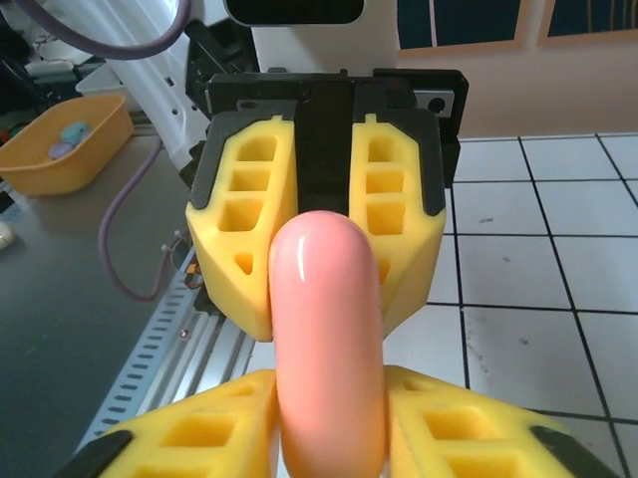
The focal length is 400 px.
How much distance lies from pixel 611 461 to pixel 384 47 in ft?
1.05

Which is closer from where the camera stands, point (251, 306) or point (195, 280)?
point (251, 306)

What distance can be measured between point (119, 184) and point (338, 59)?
2.020ft

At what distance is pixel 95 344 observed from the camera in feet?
1.39

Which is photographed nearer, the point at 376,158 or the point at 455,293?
the point at 376,158

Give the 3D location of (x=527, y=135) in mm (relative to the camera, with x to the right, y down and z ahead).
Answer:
(305, -157, 570)

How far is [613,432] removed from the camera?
28.8 cm

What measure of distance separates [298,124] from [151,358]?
344 mm

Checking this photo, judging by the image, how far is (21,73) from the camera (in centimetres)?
111.6

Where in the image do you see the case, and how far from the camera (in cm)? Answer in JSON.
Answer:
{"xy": [327, 339], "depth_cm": 7.2}

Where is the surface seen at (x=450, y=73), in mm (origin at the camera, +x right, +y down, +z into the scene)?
(48, -62, 142)

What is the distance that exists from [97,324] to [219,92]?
0.40 meters

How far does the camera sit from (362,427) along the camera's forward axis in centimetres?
7.3

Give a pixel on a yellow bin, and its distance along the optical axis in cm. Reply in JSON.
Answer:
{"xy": [65, 139], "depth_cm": 74.7}

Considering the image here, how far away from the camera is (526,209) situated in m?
0.47

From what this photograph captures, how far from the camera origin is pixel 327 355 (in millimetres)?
72

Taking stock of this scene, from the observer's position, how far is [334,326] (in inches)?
2.83

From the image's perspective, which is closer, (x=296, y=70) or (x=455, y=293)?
(x=296, y=70)

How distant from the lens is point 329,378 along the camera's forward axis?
0.236 feet
